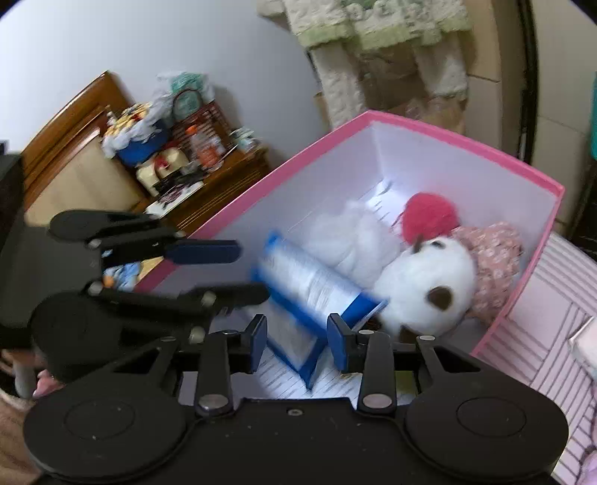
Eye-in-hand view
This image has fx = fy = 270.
Prompt: farther from camera: pixel (330, 69) or pixel (527, 187)?
Response: pixel (330, 69)

Prompt: farther from camera: pixel (228, 252) or pixel (226, 94)?
Response: pixel (226, 94)

Prompt: farther from camera: pixel (278, 157) or pixel (363, 125)?
Response: pixel (278, 157)

Prompt: Estimate depth: pixel (468, 213). Answer in cm. Just the number.
Response: 22.1

Prompt: I need the actual distance from pixel (468, 213) to pixel (278, 157), not the on-screen one. Answer in cm. Just the number.
Response: 120.9

Prompt: Taking depth into account, what's the distance between pixel (228, 252) and pixel (226, 94), in cm? Just the number.
Response: 110.8

Prompt: For the log: distance between pixel (363, 125) and pixel (330, 69), in cm? Just the number.
Response: 51.5

